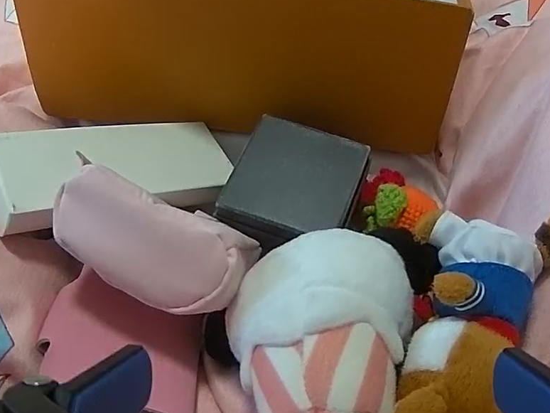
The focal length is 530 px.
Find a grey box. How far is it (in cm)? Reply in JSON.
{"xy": [291, 180], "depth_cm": 31.2}
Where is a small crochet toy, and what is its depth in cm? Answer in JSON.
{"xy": [398, 201], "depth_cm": 30.6}
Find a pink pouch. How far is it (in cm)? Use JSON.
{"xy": [149, 244], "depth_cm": 21.4}
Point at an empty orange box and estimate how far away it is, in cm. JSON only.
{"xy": [241, 59], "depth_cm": 32.7}
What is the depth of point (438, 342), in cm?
20.2
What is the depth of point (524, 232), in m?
0.269
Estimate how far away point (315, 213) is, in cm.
30.2
